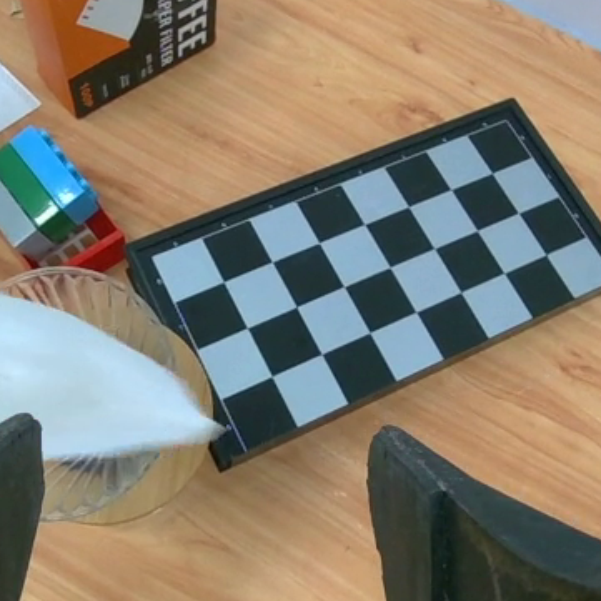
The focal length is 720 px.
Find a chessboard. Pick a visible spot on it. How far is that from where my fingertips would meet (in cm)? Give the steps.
Where the fingertips would meet: pixel (203, 433), depth ≈ 14.9 cm
Chessboard: pixel (340, 283), depth ≈ 47.5 cm
Forward = object depth - fingertip depth = 47.5 - 14.9 = 32.6 cm
Right of the fingertips ≈ 7.8 cm
Down from the fingertips ≈ -6.0 cm
Distance = sqrt(forward^2 + right^2 + down^2) = sqrt(32.6^2 + 7.8^2 + (-6.0)^2) = 34.1 cm
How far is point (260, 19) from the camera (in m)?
0.593
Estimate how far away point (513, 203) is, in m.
0.506
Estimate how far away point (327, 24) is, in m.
0.596
